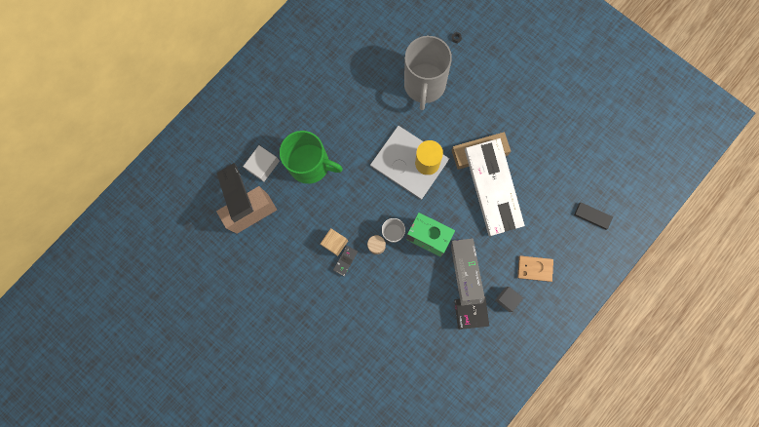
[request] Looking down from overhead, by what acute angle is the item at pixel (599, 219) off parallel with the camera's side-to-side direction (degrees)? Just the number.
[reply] 26
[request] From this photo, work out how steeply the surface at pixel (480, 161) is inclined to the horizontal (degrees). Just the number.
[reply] 10
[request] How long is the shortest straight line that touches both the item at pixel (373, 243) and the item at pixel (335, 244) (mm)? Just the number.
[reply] 42
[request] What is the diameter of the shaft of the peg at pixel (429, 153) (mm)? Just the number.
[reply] 52
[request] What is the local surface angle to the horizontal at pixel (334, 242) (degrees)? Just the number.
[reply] 1
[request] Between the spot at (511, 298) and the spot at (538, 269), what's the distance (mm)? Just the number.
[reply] 92
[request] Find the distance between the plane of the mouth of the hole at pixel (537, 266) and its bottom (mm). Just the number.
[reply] 4
